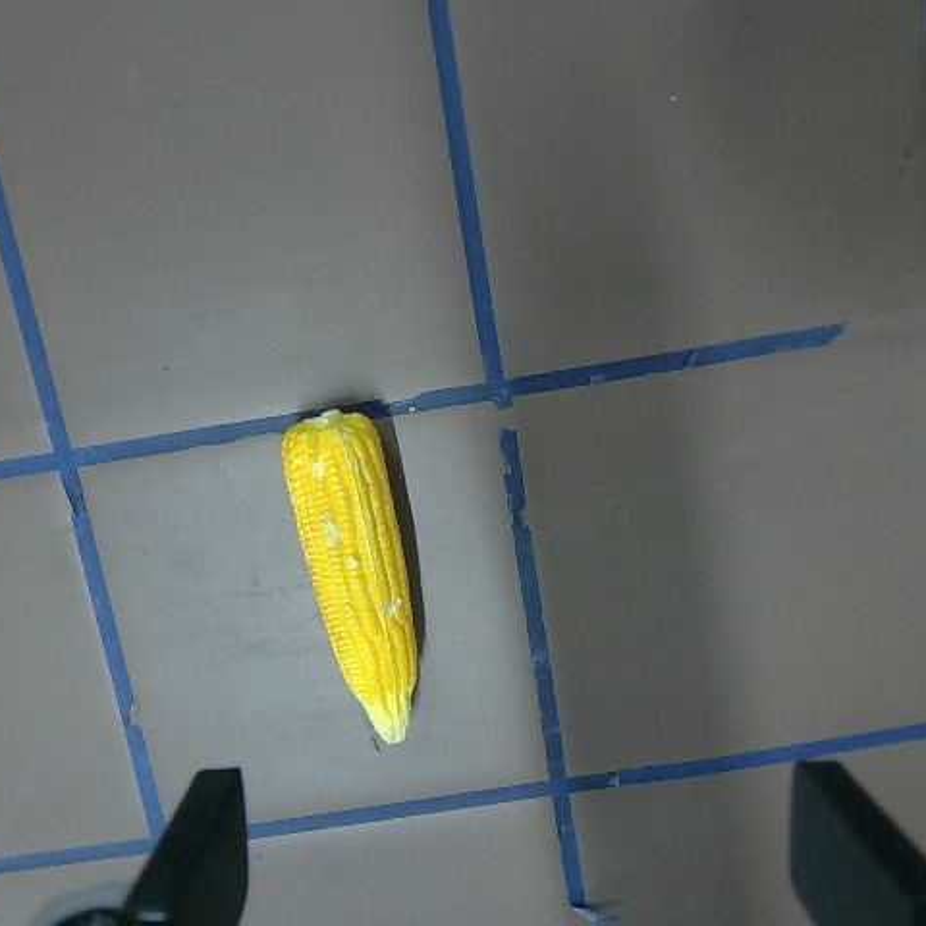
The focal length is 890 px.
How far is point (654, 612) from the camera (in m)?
0.506
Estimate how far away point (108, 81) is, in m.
0.446
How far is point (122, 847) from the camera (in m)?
0.537
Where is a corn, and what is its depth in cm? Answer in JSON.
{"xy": [330, 452], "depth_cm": 44.4}
